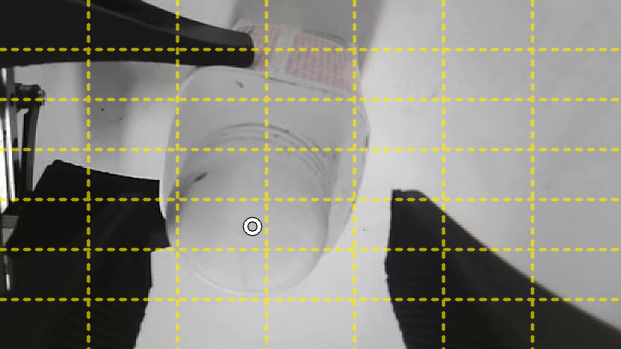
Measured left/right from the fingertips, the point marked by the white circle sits 4 millimeters left.
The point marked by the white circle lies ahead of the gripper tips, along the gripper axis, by 5 millimeters.
